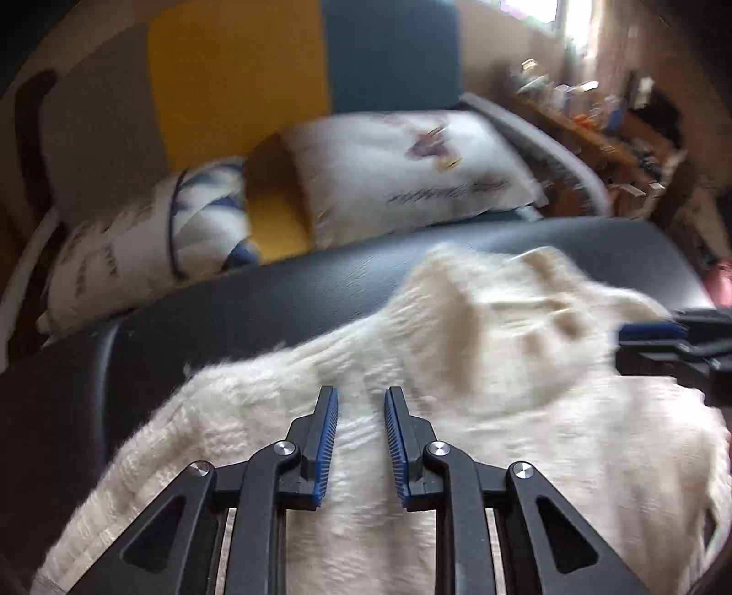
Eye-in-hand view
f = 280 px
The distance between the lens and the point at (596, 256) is 8.3 in.
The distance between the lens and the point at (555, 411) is 4.7 in.
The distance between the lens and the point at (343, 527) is 3.7 in.
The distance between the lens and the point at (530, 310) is 6.1 in.
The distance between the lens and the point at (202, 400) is 4.4 in.
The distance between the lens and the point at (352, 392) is 5.0 in.
